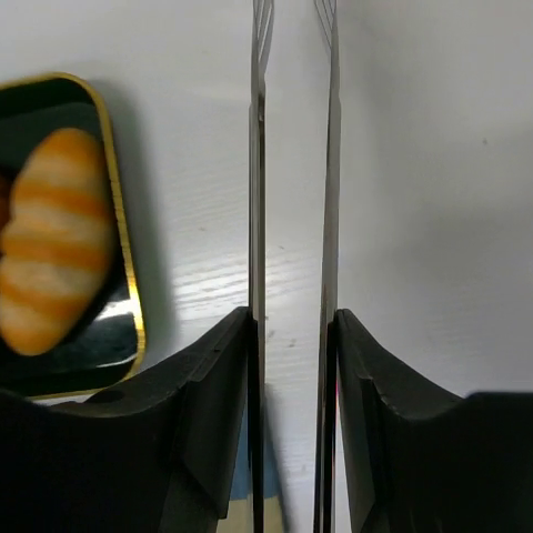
Q: Does the bread seen at 57,243 surpass 30 mm in width?
A: Yes.
Q: Please, the length of the bread seen at 57,243? Answer in mm. Tell me briefly.
A: Around 130 mm long.
Q: What distance is the bread seen at 57,243 from the camera at? Answer in mm. Tell me briefly.
A: Close to 227 mm.
